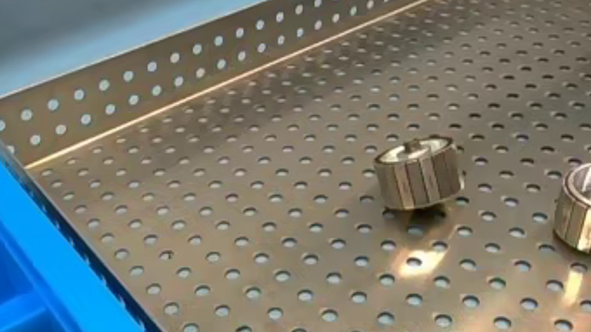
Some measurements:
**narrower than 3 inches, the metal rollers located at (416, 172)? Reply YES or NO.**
YES.

